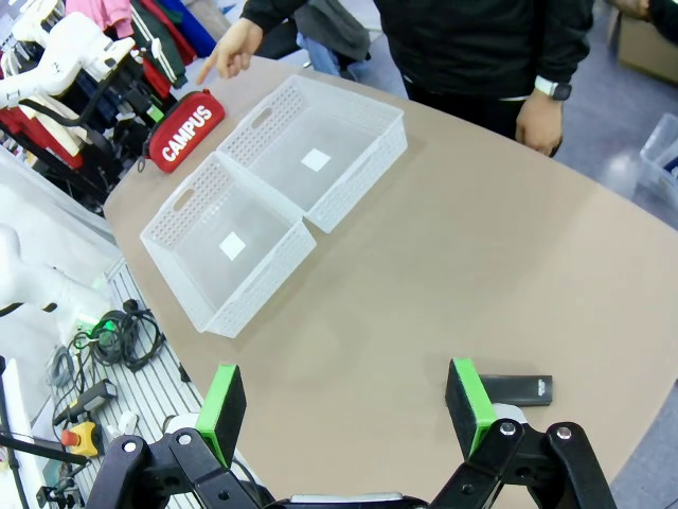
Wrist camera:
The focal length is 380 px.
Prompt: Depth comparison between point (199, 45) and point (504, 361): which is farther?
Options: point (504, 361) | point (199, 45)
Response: point (199, 45)

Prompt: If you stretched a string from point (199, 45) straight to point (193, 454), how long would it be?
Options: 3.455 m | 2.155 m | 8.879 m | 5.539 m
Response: 2.155 m

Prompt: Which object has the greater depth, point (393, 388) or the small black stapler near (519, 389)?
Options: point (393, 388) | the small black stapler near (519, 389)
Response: point (393, 388)

